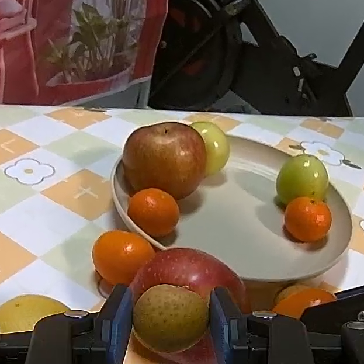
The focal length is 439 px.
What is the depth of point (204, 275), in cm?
21.5
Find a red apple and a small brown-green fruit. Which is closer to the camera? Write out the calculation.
Red apple: at (177, 268), depth ≈ 21.9 cm
Small brown-green fruit: at (170, 315), depth ≈ 15.1 cm
Comparison: 15.1 < 21.9
Answer: small brown-green fruit
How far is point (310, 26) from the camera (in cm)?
141.0
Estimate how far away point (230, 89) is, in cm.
145.4
